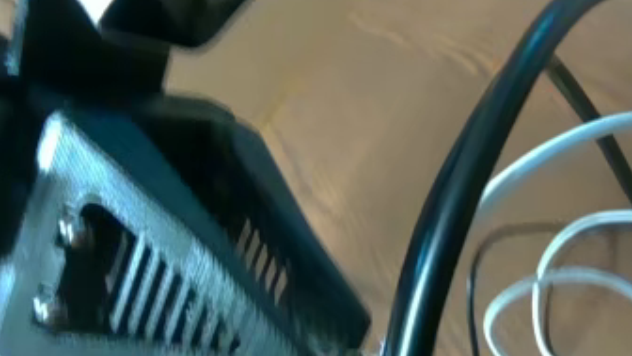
> At what distance from the camera does the spot at pixel column 162, row 306 appear in m?
0.141 meters
> At what distance from the camera does the spot at pixel column 279, row 266 appear in m?
0.168 meters
> At what distance from the camera does the spot at pixel column 61, row 127 appear in m?
0.142 meters
